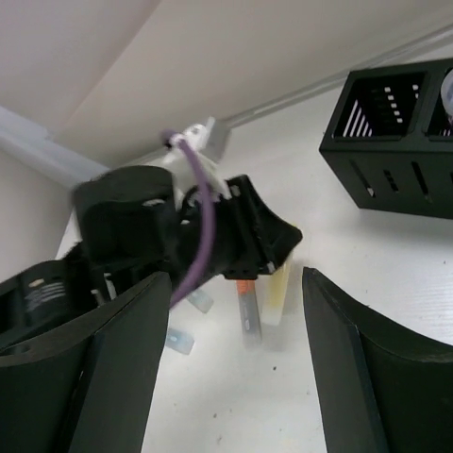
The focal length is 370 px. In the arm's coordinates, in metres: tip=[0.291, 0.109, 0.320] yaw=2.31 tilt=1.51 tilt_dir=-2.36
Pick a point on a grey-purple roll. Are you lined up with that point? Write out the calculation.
Grey-purple roll: at (207, 222)
Where the gripper would land if lowered vertically: (418, 402)
Error right in the picture ≈ -0.084 m
Error up in the picture ≈ 0.111 m
Picture right, in the arm's axes = (cos(yaw), sin(yaw)) = (cos(2.31), sin(2.31)) = (-0.674, 0.739)
Picture up, in the arm's axes = (-sin(yaw), cos(yaw)) = (-0.739, -0.674)
Move = error right × picture right + error up × picture up = -0.084 × (-0.674, 0.739) + 0.111 × (-0.739, -0.674) = (-0.025, -0.137) m
New position = tip + move = (0.291, 0.109) + (-0.025, -0.137) = (0.266, -0.028) m
Distance to move = √((-0.025)² + (-0.137)²) = 0.139 m
Lined up (within 0.02 m)? 0.139 ≥ 0.02, so no
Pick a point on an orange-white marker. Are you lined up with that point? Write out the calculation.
Orange-white marker: at (245, 306)
Where the gripper would land if lowered vertically: (418, 402)
Error right in the picture ≈ -0.183 m
Error up in the picture ≈ 0.137 m
Picture right, in the arm's axes = (cos(yaw), sin(yaw)) = (cos(2.31), sin(2.31)) = (-0.674, 0.739)
Picture up, in the arm's axes = (-sin(yaw), cos(yaw)) = (-0.739, -0.674)
Move = error right × picture right + error up × picture up = -0.183 × (-0.674, 0.739) + 0.137 × (-0.739, -0.674) = (0.022, -0.228) m
New position = tip + move = (0.291, 0.109) + (0.022, -0.228) = (0.313, -0.119) m
Distance to move = √(0.022² + (-0.228)²) = 0.229 m
Lined up (within 0.02 m)? 0.229 ≥ 0.02, so no
